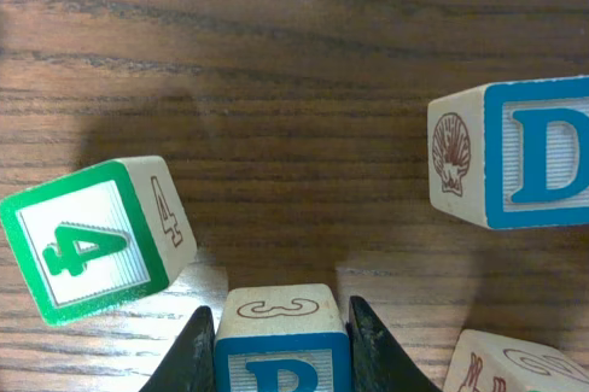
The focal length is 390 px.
Panning which way, right or left, would bring the green-faced cube at column 100, row 234 through the centre of the view before it exits?
[1] left
[2] right
Answer: 1
Quick one: tapping the green-faced cube at column 100, row 234 to move it farther from the blue-framed block at column 251, row 349. right or left side, as seen in the image?
[1] right
[2] left
Answer: 1
